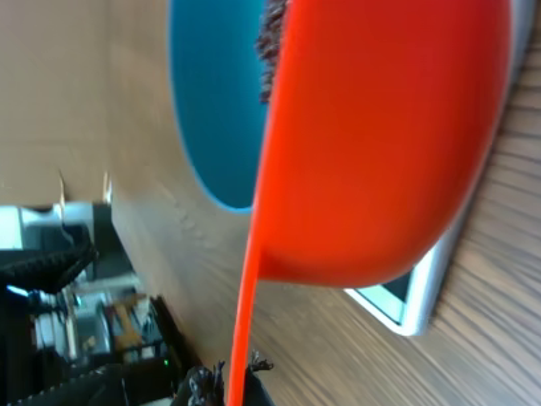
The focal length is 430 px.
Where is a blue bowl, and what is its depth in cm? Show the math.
Position in the image: (215, 21)
Opposite edges: (174, 104), (262, 103)
Apparent span = √((262 − 174)² + (104 − 103)²) = 88 px
Physical span ≈ 5.6 cm
Depth = focal length × physical span / apparent span = 430 × 5.6 / 88 = 27.4 cm
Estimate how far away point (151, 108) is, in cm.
69.2
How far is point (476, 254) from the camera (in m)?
0.21
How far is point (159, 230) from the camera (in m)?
0.72
